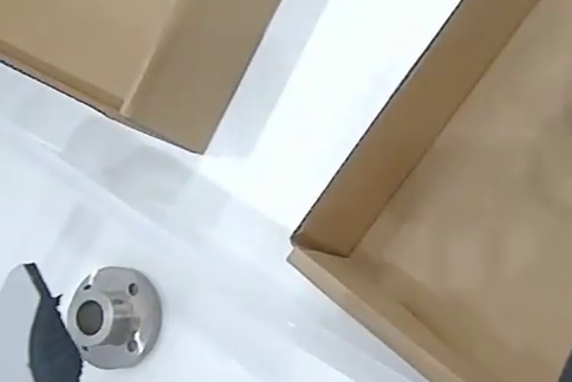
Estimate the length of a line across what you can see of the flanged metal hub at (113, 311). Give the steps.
Real size ≈ 5.4 cm
Edges: (113, 267), (113, 369)
Size in pixels = 369 - 267 = 102 px
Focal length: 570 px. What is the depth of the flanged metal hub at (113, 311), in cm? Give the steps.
Depth = focal length · real size / size in pixels = 570 · 5.4 / 102 = 30.2 cm
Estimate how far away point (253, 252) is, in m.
0.298
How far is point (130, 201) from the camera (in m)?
0.322
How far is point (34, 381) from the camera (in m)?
0.085
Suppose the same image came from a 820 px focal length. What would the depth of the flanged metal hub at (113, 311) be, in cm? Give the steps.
Depth = focal length · real size / size in pixels = 820 · 5.4 / 102 = 43.4 cm
